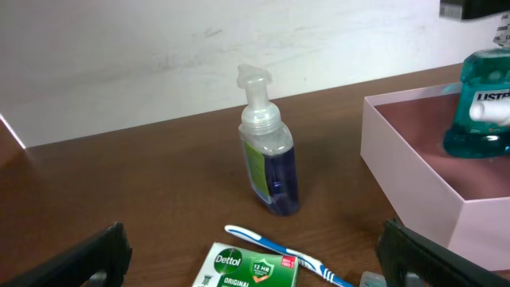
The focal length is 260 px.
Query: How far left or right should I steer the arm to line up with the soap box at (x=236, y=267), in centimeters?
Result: Around 1.7 cm to the left.
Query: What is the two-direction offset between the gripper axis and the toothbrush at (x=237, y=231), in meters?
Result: To center the toothbrush at (x=237, y=231) on the tool axis, the gripper moves 0.020 m to the left and 0.148 m down.
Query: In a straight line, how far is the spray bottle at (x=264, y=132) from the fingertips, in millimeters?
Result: Close to 168 mm.
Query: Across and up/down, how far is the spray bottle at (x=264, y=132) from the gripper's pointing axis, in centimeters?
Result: The gripper should go 0.9 cm to the right and 3.1 cm down.
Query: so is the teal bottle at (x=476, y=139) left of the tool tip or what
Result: nope
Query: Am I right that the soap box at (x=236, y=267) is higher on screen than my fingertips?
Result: Nope.
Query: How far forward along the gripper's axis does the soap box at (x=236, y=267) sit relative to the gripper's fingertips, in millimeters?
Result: The soap box at (x=236, y=267) is 91 mm ahead.
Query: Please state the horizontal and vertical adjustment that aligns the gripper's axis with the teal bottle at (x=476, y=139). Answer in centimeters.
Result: Aligning the claw with the teal bottle at (x=476, y=139) in gripper coordinates takes 27.9 cm to the right and 6.5 cm down.
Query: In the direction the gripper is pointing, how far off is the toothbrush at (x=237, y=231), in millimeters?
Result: 151 mm.
